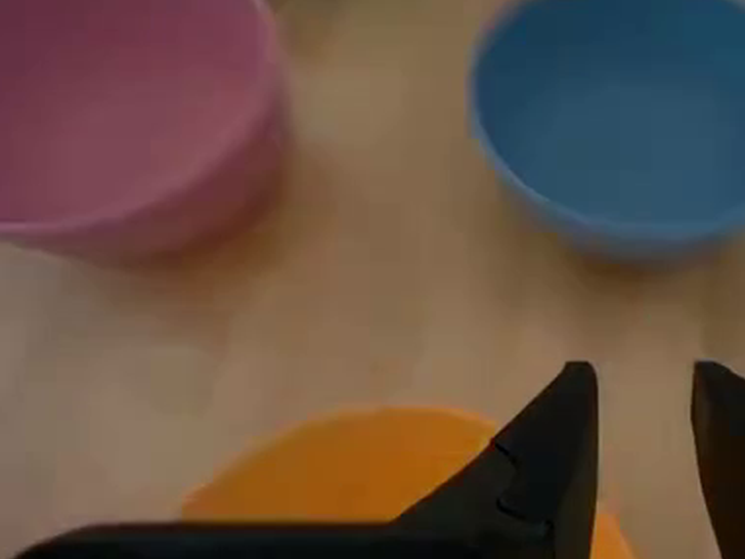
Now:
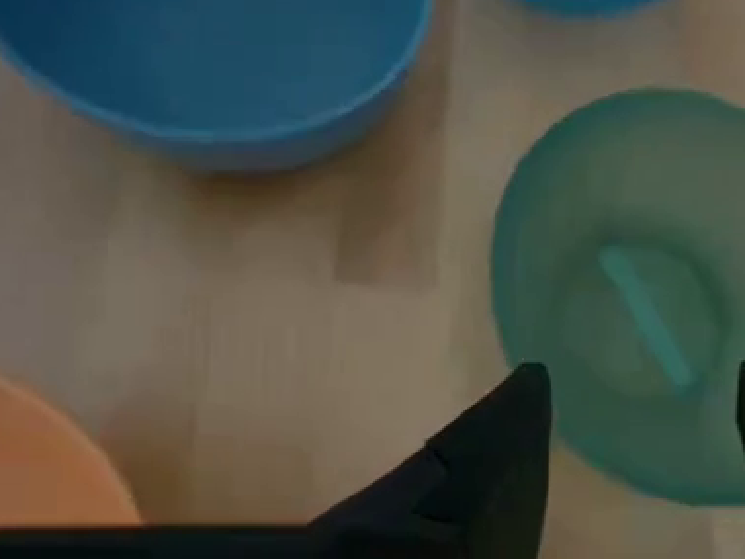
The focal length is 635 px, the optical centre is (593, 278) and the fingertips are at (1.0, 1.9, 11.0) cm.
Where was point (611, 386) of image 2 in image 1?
out of view
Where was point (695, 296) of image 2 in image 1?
out of view
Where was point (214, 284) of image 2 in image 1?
[606, 370]
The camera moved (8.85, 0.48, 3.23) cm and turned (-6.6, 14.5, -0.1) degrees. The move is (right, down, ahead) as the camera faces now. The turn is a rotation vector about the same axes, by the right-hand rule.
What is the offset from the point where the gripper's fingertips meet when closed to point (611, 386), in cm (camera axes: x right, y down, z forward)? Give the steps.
Same point in image 1: out of view, so can't triangulate
Depth by eye ≈ 29.4 cm
Right of the camera = (x − centre x) × depth / focal length = (611 − 593) × 29.4 / 635 = 0.8 cm
Down from the camera = (y − centre y) × depth / focal length = (386 − 278) × 29.4 / 635 = 5.0 cm
From the fingertips = (right, down, depth) − fingertips = (0.8, 5.0, 29.4) − (1.0, 1.9, 11.0) = (-0.2, 3.1, 18.4) cm
If I closed now, would that point be between the fingertips? no
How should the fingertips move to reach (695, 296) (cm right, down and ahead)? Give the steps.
Same point in image 1: out of view, so can't triangulate
Depth by eye ≈ 32.2 cm
Right of the camera = (x − centre x) × depth / focal length = (695 − 593) × 32.2 / 635 = 5.2 cm
Down from the camera = (y − centre y) × depth / focal length = (296 − 278) × 32.2 / 635 = 0.9 cm
From the fingertips = (right, down, depth) − fingertips = (5.2, 0.9, 32.2) − (1.0, 1.9, 11.0) = (4.2, -1.0, 21.2) cm
If I closed now, would that point be between the fingertips? no
